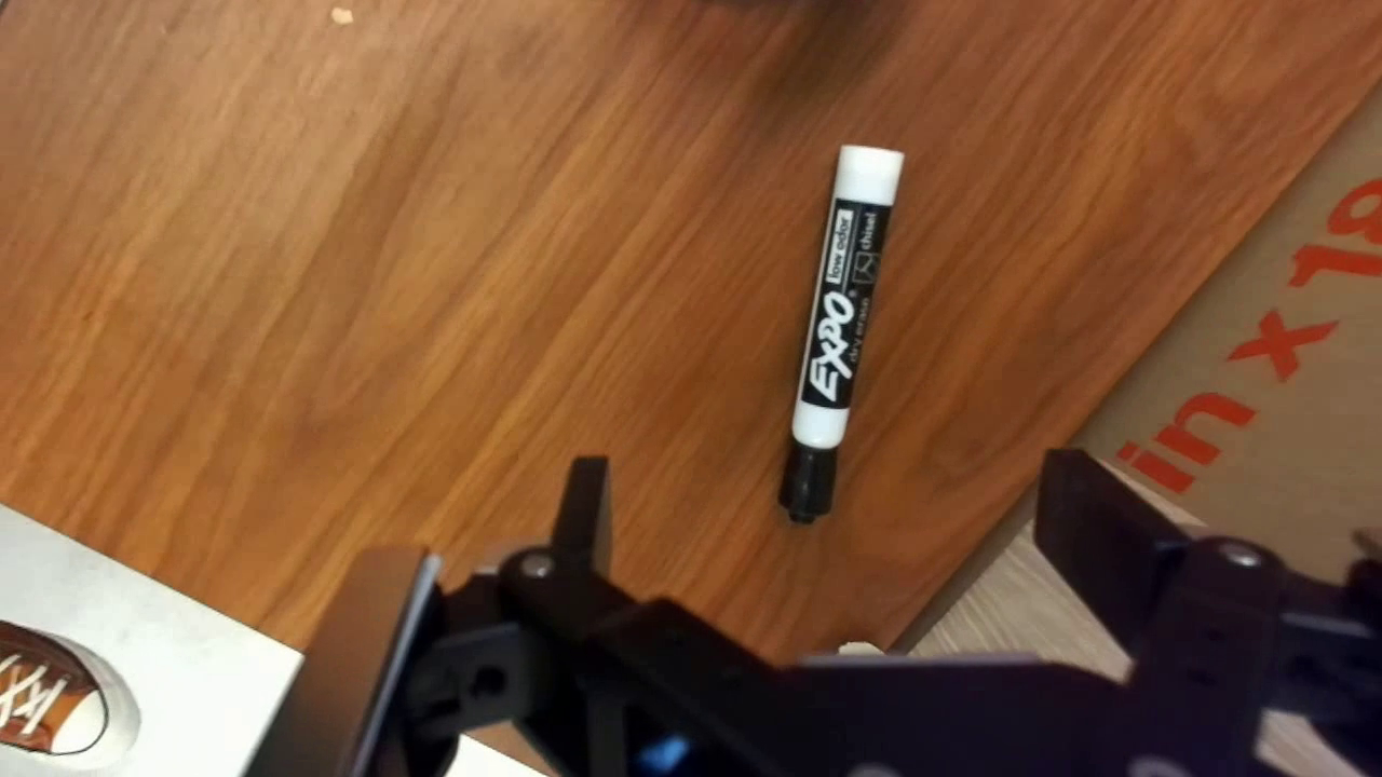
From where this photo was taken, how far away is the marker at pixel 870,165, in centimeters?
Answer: 22.9 centimeters
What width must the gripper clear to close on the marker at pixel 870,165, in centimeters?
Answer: 1.6 centimeters
